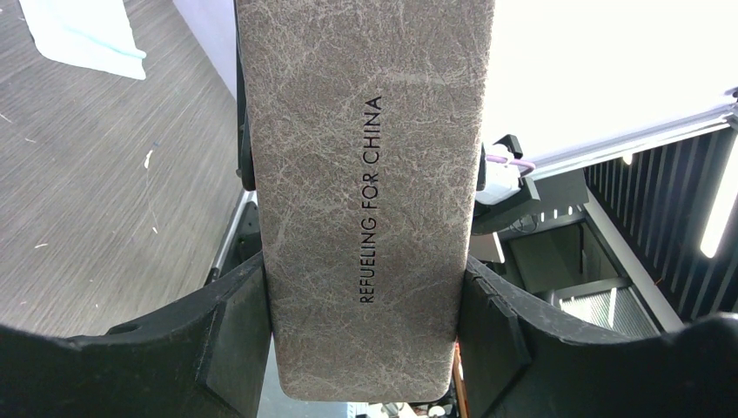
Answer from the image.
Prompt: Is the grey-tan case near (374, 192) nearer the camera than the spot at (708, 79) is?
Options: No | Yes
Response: Yes

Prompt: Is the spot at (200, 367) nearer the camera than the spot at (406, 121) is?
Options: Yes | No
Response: Yes

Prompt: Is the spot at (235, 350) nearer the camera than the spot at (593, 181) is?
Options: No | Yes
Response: Yes

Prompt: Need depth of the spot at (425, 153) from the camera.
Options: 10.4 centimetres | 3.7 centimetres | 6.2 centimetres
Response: 10.4 centimetres

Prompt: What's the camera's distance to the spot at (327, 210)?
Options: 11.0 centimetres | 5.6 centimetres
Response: 11.0 centimetres

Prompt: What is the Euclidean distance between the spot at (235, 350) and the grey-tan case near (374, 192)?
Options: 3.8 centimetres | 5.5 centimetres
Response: 5.5 centimetres

